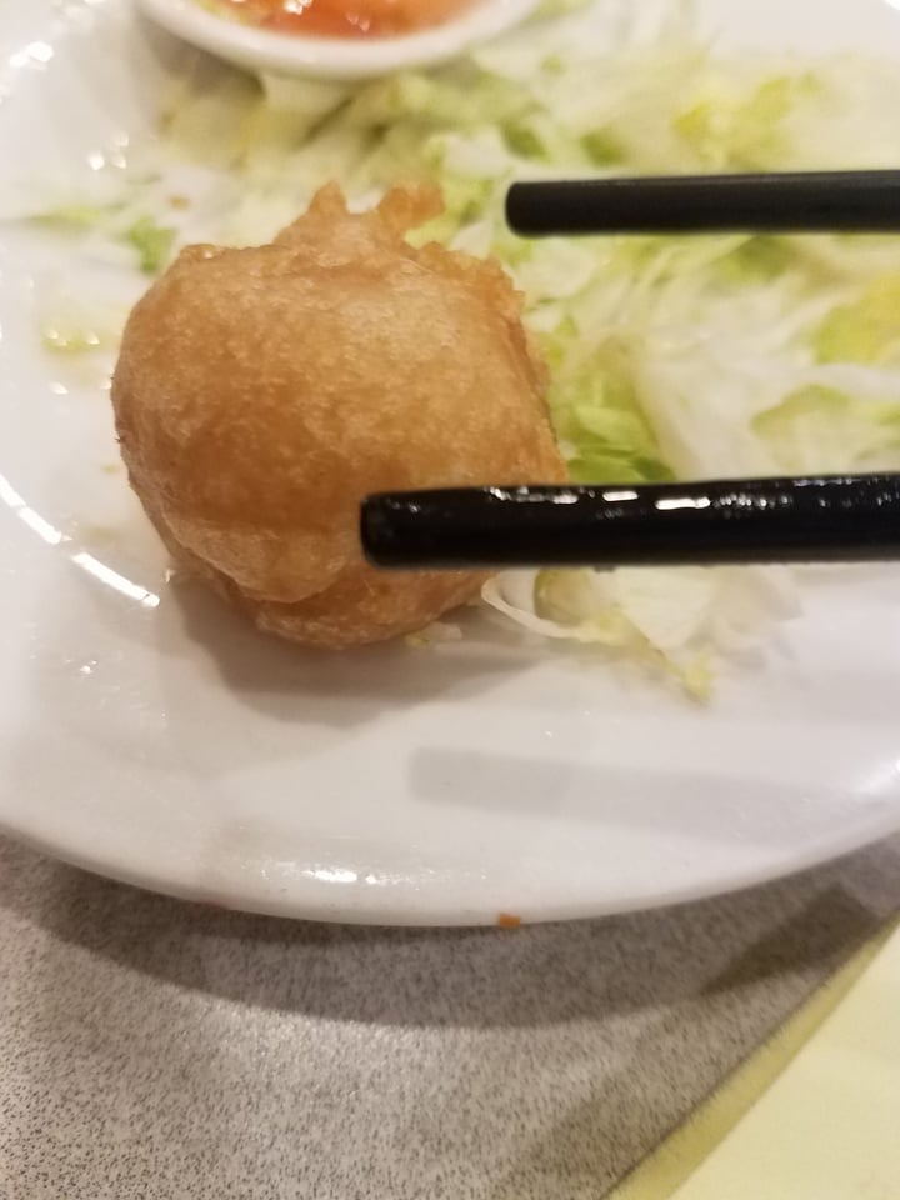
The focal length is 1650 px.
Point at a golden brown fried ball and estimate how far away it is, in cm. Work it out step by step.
Position in the image: (323, 410)
Edge pixels: (191, 568), (458, 256)
Size in the image = √((458 - 191)² + (568 - 256)²) = 411 px
Real size ≈ 4.2 cm
Depth = focal length × real size / size in the image = 1650 × 4.2 / 411 = 16.9 cm
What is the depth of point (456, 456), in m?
0.17
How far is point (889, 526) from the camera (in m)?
0.13
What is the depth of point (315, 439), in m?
0.17
